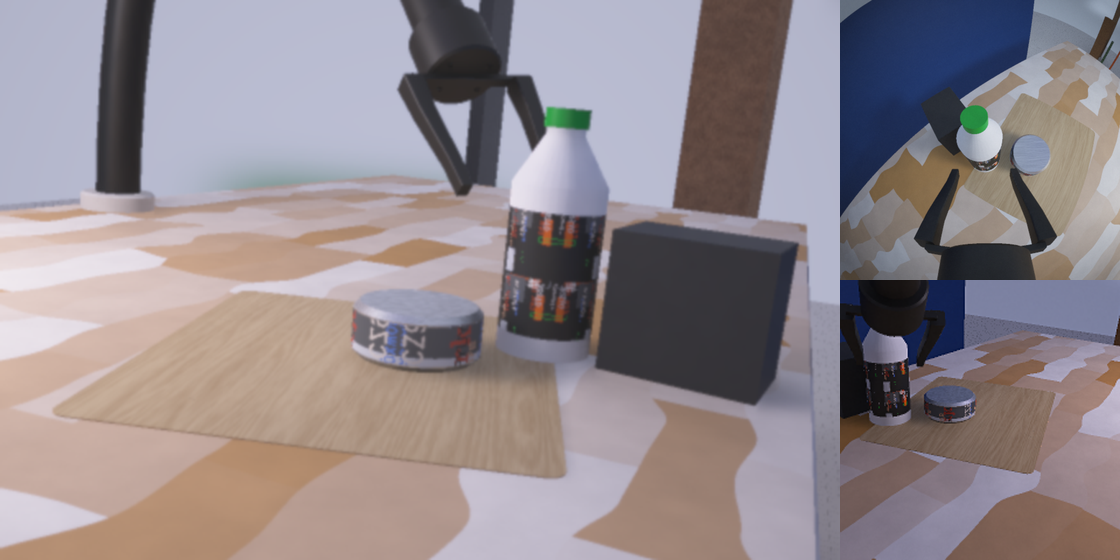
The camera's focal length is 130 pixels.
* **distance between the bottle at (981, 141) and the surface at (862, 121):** 56 centimetres
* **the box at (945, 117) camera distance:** 23 centimetres
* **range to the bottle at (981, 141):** 16 centimetres
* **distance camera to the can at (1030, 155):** 25 centimetres
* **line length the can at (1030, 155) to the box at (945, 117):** 18 centimetres
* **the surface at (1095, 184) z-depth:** 23 centimetres
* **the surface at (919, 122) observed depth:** 67 centimetres
